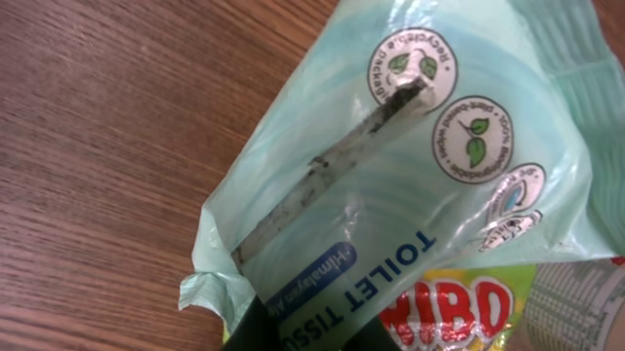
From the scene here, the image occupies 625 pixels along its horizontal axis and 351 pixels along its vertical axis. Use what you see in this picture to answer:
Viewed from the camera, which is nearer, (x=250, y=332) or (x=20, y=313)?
(x=250, y=332)

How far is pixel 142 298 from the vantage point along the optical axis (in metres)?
0.117

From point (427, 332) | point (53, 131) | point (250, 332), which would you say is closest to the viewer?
point (250, 332)

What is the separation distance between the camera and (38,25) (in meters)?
0.096

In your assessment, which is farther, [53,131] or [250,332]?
[53,131]

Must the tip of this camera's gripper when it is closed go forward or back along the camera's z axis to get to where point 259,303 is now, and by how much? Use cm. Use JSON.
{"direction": "back", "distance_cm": 2.3}

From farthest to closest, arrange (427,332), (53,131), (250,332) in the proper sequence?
(427,332) → (53,131) → (250,332)

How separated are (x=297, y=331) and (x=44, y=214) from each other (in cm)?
9.6

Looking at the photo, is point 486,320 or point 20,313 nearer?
point 20,313

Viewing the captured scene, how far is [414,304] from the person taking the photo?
124 mm

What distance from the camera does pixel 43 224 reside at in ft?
0.341

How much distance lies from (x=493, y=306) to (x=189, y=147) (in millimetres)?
140

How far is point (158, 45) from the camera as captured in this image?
106 mm

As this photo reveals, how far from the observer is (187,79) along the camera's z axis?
0.361 ft

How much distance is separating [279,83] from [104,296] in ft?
0.330

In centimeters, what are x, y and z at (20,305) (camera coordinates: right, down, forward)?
(-9.8, 4.3, 10.6)

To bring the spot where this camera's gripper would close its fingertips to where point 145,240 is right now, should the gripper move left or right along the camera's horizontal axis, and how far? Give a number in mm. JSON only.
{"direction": "left", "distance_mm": 60}

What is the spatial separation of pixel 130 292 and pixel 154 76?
3.07 inches

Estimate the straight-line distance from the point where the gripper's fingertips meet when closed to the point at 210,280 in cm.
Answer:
4.1

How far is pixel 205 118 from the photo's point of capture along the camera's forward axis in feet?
0.373

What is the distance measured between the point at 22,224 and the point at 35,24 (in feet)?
0.207

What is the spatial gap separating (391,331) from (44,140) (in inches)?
5.36

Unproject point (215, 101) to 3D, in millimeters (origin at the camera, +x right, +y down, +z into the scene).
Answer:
(-35, -27, 114)

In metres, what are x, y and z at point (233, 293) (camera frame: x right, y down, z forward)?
(-0.028, 0.042, 0.113)

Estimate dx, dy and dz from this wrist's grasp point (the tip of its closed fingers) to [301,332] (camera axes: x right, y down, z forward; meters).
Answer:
(-0.002, -0.001, -0.029)

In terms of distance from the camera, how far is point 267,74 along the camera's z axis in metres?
0.118

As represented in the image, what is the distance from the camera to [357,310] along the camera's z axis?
0.215 feet
